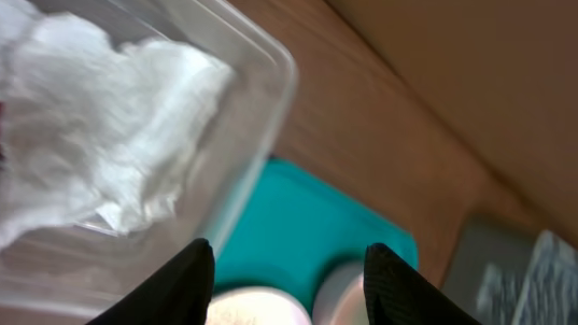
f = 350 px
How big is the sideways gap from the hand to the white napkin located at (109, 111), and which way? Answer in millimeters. 132 left
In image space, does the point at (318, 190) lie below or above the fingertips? above
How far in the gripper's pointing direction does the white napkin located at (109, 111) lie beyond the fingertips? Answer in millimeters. 164
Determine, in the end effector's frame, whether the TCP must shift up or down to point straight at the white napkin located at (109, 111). down
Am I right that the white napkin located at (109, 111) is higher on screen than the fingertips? yes
